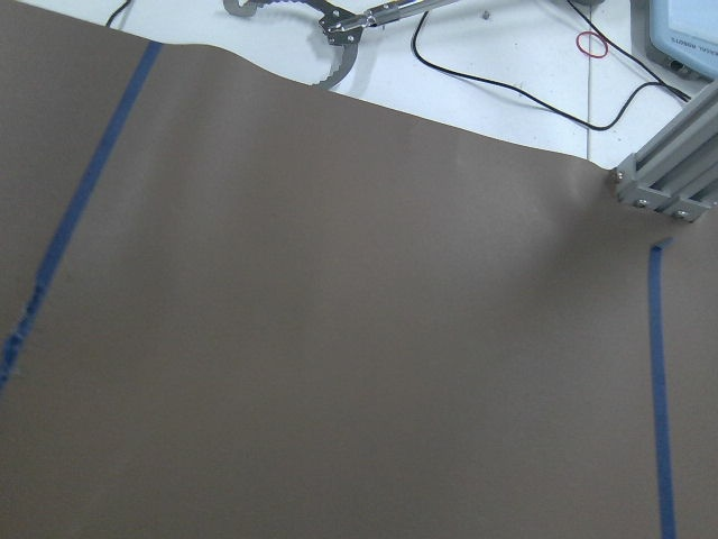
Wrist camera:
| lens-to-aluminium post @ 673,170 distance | 14 inches |
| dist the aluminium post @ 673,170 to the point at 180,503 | 15 inches |
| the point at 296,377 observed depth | 12 inches |
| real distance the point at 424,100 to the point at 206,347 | 14 inches |
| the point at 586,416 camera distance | 13 inches |
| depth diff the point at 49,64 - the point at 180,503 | 4 inches |
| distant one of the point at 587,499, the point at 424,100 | The point at 424,100 |
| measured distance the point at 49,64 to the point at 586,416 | 17 inches |
